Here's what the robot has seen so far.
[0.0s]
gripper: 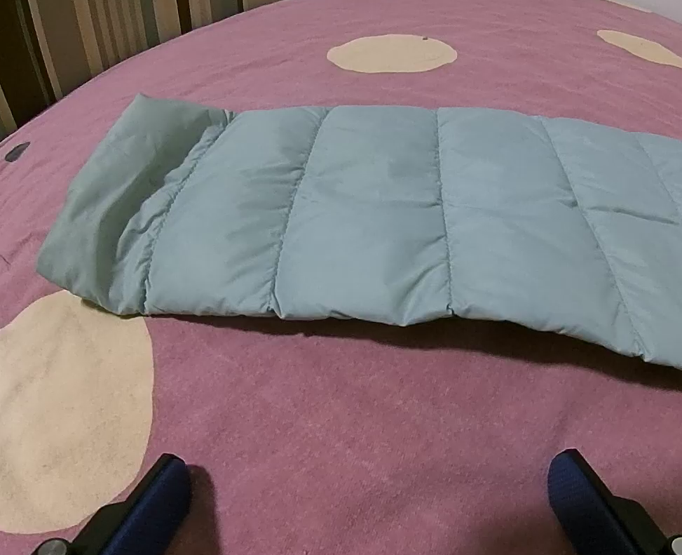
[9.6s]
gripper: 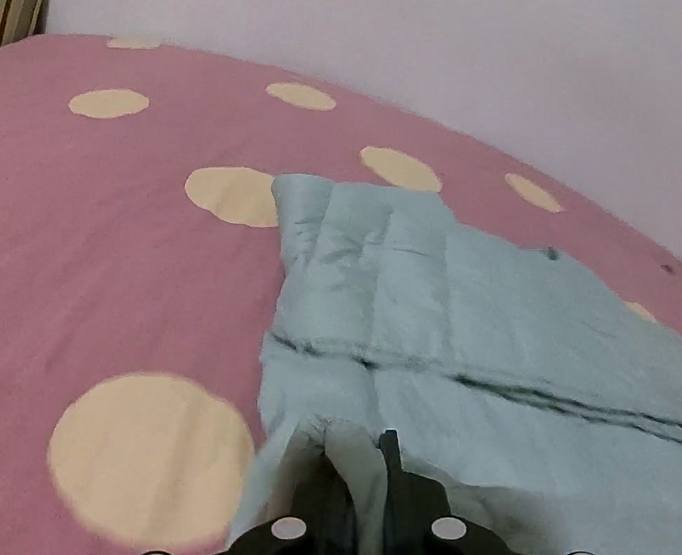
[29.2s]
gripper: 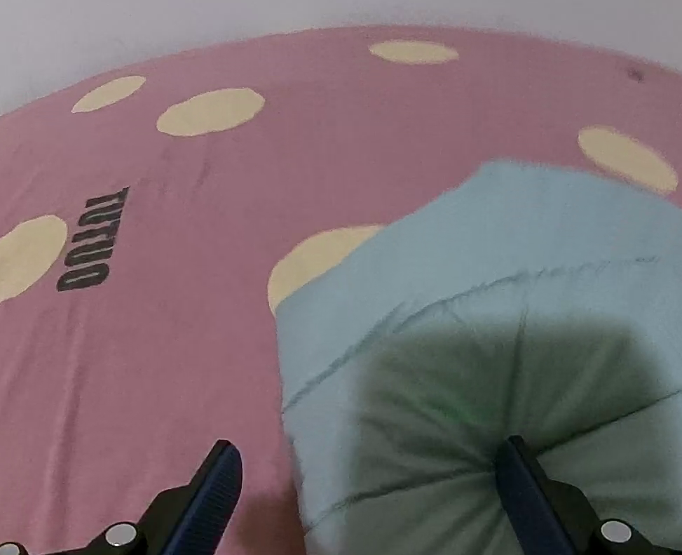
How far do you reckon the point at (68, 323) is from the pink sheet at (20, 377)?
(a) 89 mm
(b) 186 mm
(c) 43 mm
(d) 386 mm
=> c
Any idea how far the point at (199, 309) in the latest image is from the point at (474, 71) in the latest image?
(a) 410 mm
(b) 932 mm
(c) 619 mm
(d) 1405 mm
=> a
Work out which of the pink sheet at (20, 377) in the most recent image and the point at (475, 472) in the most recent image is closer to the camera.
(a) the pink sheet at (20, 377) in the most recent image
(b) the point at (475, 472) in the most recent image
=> b
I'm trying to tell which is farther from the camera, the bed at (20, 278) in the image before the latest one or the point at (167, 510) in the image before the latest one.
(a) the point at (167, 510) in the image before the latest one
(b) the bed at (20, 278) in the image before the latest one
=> b
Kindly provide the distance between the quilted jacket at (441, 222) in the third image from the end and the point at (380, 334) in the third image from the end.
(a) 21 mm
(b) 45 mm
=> b
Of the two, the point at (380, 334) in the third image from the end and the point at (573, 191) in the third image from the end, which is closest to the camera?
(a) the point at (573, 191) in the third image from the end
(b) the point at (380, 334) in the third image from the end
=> b
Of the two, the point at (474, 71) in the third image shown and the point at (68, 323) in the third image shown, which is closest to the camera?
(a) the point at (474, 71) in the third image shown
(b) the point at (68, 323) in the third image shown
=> b
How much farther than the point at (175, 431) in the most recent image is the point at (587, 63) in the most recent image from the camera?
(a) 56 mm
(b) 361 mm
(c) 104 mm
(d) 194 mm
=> b
